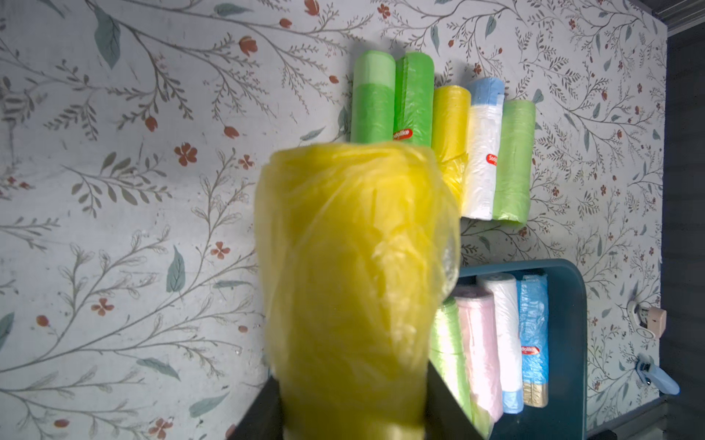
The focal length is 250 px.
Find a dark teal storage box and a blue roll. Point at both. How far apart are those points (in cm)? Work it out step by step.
Dark teal storage box: pixel (556, 420), depth ≈ 30.5 cm
Blue roll: pixel (532, 288), depth ≈ 28.7 cm
Gap across the image ≈ 16.5 cm
Depth gap = 30.5 − 28.7 = 1.8 cm
Straight-line distance = √(gap across the image² + depth gap²) = √(16.5² + 1.8²) = 16.6 cm
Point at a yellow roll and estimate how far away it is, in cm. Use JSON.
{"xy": [451, 96], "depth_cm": 25.2}
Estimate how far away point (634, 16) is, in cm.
44.7
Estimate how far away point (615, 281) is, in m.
0.436
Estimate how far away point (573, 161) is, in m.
0.388
